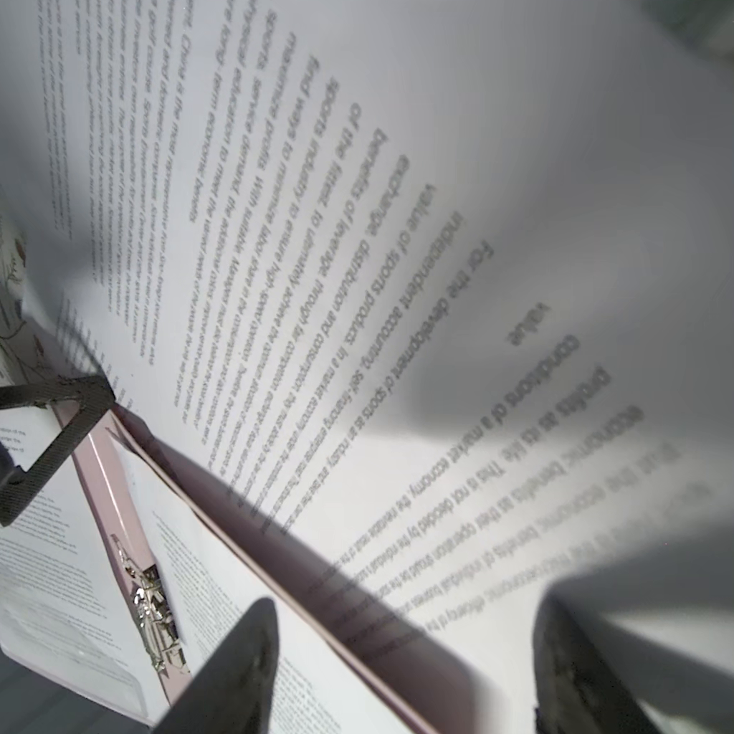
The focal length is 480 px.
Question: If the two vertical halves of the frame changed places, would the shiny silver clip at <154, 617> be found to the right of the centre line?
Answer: Yes.

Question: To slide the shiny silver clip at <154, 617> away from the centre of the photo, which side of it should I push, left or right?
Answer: Right.

